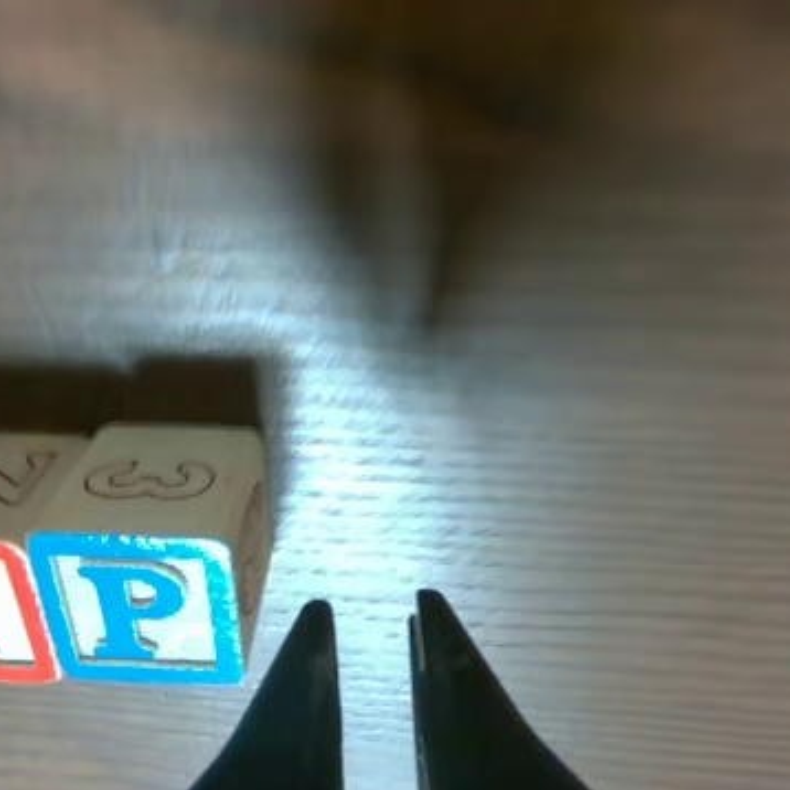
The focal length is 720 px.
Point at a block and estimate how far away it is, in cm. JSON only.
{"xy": [153, 539], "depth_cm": 10.2}
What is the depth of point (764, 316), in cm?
11.4
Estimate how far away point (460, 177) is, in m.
0.106
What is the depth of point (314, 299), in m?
0.116
